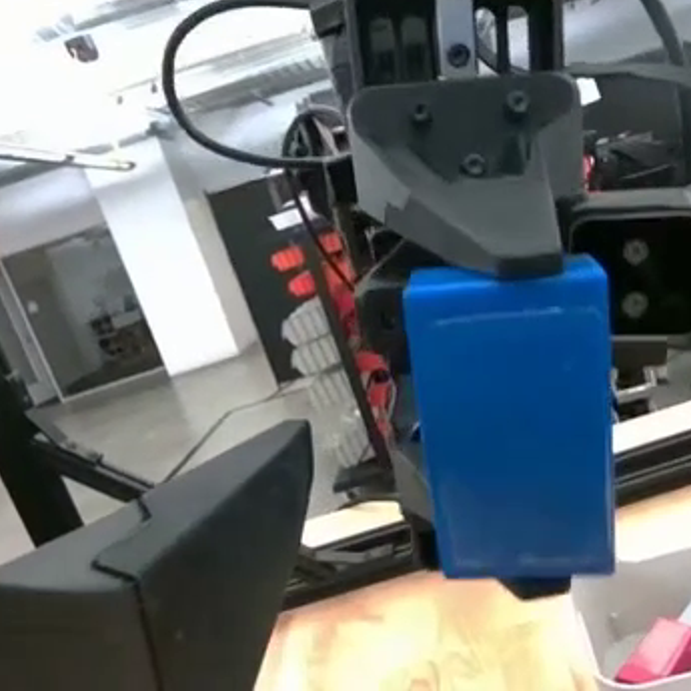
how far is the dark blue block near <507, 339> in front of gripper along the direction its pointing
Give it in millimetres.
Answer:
It's 9 mm.
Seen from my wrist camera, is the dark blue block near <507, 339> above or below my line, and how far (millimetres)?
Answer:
Around 15 mm up, I think.
